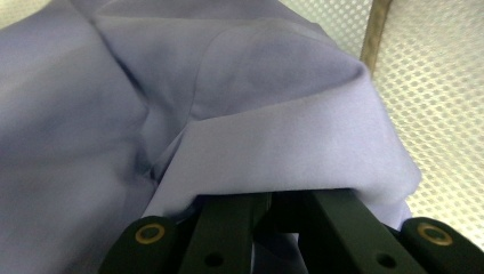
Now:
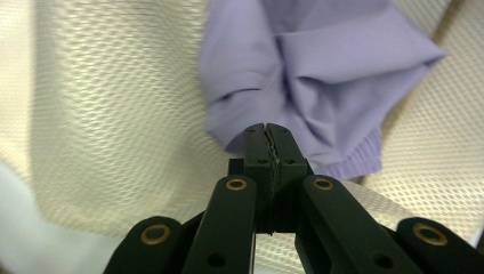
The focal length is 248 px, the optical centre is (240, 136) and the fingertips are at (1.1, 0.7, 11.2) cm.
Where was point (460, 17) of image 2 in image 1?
[393, 21]
